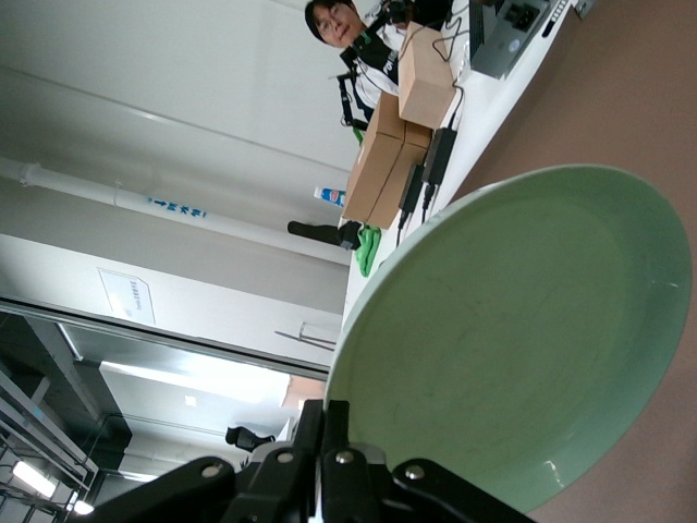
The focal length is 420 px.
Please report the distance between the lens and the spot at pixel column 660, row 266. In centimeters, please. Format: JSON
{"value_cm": 17.6}
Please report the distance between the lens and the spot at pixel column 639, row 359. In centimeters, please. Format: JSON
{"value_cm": 19.2}
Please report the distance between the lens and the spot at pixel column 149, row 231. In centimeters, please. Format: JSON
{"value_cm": 294.8}
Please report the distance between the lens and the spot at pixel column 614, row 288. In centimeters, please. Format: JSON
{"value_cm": 18.4}
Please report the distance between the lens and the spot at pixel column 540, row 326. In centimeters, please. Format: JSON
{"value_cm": 18.2}
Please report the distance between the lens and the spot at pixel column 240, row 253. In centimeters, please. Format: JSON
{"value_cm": 302.5}
